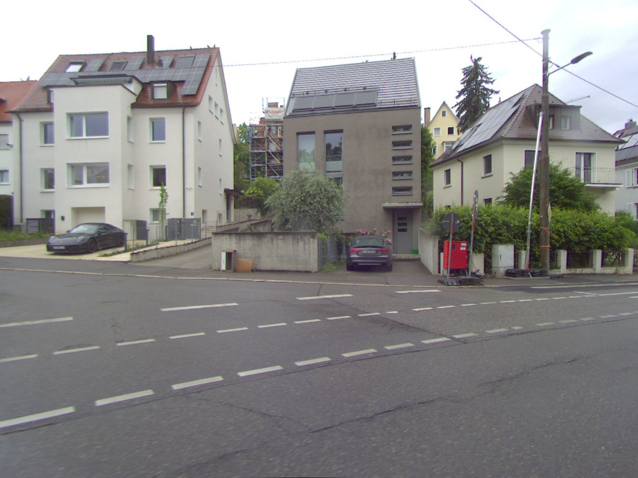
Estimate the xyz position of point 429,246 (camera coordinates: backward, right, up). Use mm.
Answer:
(-14949, 4147, -280)

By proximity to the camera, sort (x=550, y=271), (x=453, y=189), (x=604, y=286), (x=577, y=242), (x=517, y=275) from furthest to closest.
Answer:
1. (x=453, y=189)
2. (x=577, y=242)
3. (x=550, y=271)
4. (x=517, y=275)
5. (x=604, y=286)

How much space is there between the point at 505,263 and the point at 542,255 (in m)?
2.19

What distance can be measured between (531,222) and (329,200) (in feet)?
27.6

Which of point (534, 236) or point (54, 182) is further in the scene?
point (54, 182)

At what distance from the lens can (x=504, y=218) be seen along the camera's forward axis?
50.6 ft

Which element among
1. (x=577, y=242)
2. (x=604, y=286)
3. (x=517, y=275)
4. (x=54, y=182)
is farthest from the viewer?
(x=54, y=182)

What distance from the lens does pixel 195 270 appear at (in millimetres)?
13227

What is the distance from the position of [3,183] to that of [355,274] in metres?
34.2

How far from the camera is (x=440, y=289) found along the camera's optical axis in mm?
10724

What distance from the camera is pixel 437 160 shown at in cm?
3540

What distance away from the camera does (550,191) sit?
21775 millimetres

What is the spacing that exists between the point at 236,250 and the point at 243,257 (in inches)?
15.7

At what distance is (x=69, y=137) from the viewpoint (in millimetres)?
24273

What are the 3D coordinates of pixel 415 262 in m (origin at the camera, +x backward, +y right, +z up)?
(-17.44, 4.22, -1.00)

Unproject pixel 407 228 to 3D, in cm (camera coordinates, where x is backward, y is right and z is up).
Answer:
(-2223, 497, 55)

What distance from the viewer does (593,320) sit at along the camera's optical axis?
7.23 metres

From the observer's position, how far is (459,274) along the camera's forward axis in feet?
40.9

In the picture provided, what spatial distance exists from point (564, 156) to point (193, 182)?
25.6 m

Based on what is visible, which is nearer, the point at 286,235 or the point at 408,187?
the point at 286,235

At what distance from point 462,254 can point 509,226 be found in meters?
3.01

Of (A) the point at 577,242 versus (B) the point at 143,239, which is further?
(B) the point at 143,239

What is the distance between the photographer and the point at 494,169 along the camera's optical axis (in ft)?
91.4
